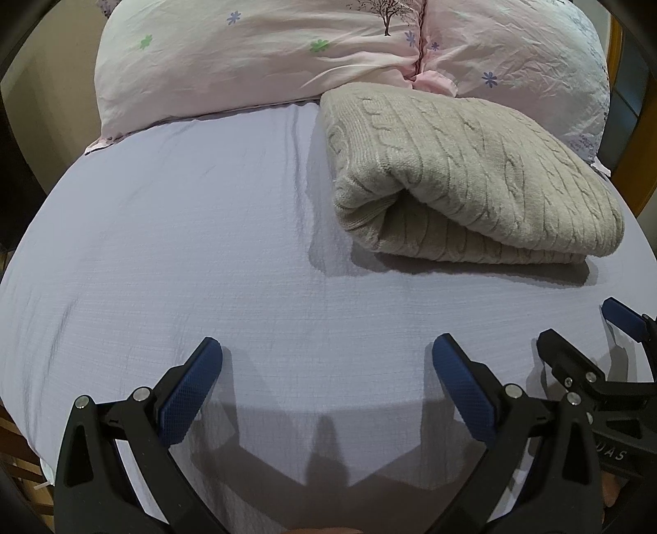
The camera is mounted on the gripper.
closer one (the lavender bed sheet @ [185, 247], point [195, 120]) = the lavender bed sheet @ [185, 247]
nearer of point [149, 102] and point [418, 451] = point [418, 451]
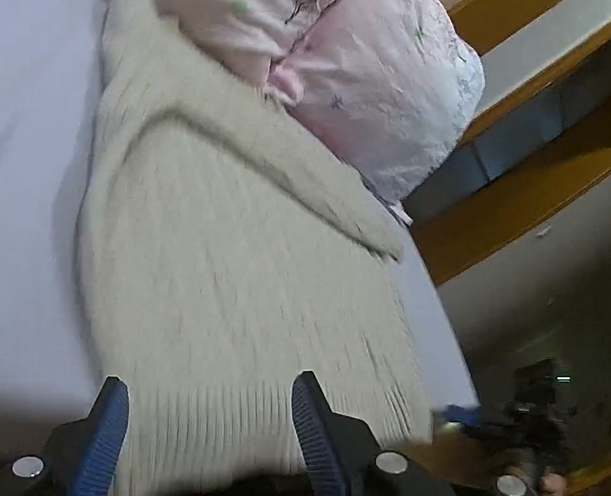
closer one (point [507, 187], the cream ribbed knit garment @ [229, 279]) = the cream ribbed knit garment @ [229, 279]
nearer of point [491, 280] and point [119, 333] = point [119, 333]
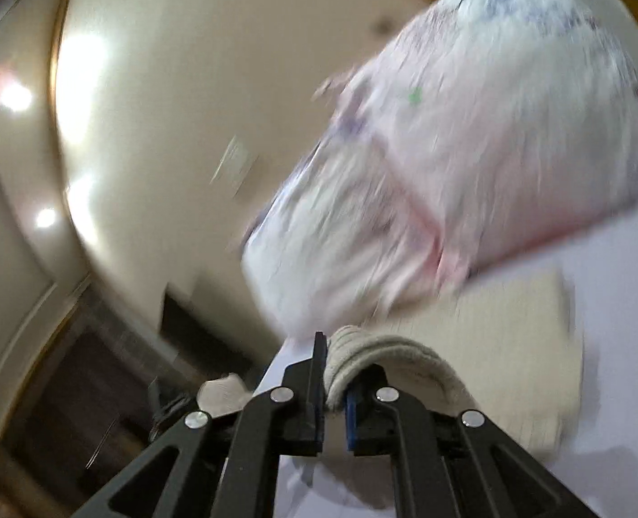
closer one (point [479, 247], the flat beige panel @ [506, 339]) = the flat beige panel @ [506, 339]
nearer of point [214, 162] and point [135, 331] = point [214, 162]
